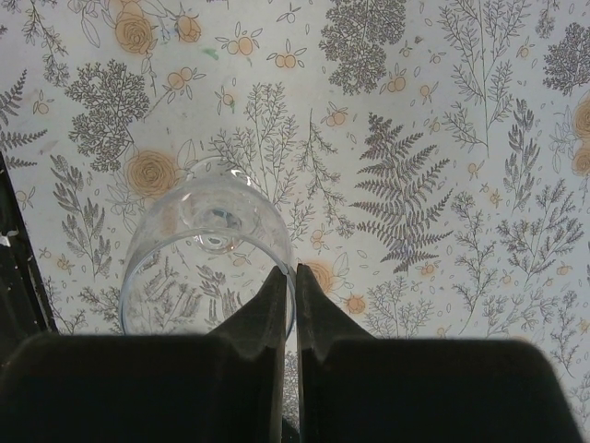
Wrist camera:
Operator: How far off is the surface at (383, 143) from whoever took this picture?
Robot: I'd estimate 0.322 metres.
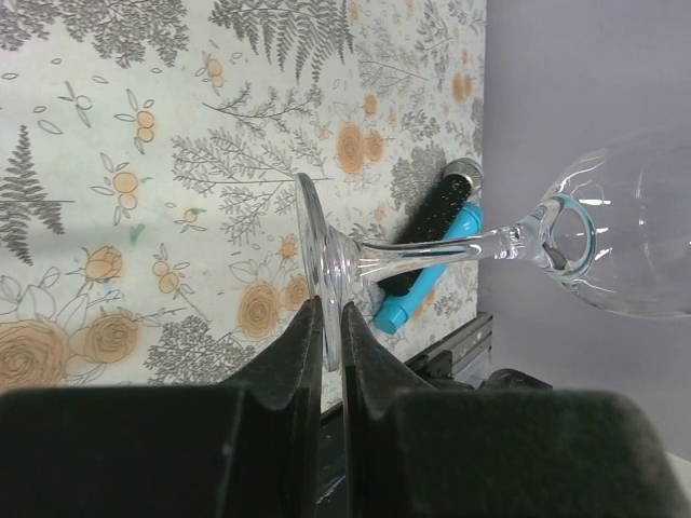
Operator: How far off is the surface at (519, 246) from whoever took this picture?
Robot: I'd estimate 0.163 metres.
